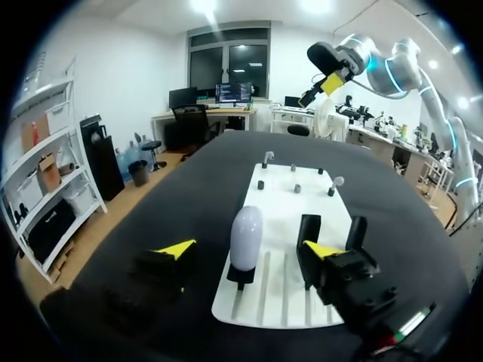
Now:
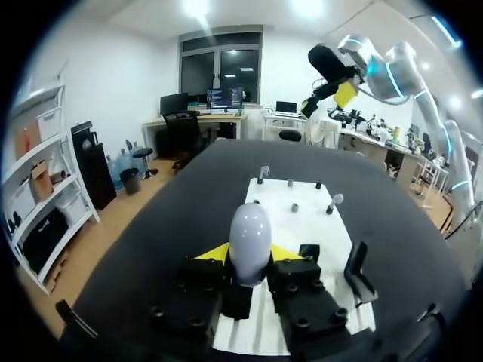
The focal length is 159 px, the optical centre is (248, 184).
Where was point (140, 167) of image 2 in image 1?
[149, 160]
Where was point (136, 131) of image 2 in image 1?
[145, 124]
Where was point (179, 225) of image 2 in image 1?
[186, 202]
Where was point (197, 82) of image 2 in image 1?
[206, 77]
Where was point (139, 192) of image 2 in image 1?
[147, 184]
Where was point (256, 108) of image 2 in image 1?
[265, 103]
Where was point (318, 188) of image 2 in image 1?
[320, 173]
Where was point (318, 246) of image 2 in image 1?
[319, 216]
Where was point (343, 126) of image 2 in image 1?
[351, 122]
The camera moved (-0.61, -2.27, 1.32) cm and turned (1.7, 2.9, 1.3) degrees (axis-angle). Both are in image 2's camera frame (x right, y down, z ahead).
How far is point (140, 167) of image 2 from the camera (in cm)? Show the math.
Same point in image 1: (149, 160)
Lens distortion: too large to triangulate
Depth by eye ≈ 188.6 cm
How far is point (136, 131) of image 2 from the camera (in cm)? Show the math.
Same point in image 1: (145, 124)
Lens distortion: too large to triangulate
Depth by eye ≈ 197.0 cm
